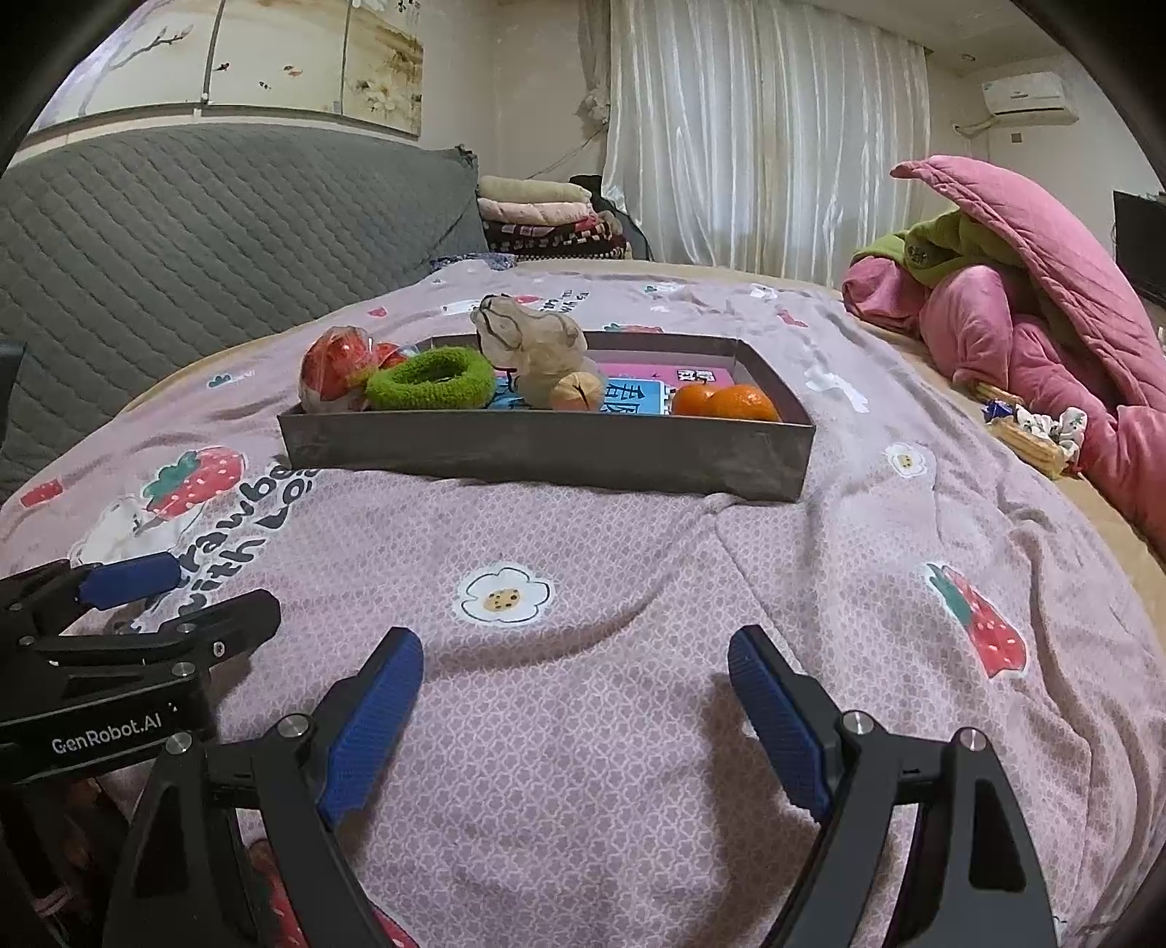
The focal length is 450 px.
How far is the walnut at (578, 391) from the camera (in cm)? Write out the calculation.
True size ≈ 3.0 cm
Endpoints: (551, 391), (603, 391)
Apparent size = 603 − 551 = 52 px
Distance = focal length × true size / apparent size = 450 × 3.0 / 52 = 26.0 cm
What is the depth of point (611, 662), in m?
0.13
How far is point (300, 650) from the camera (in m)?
0.13
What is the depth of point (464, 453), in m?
0.21
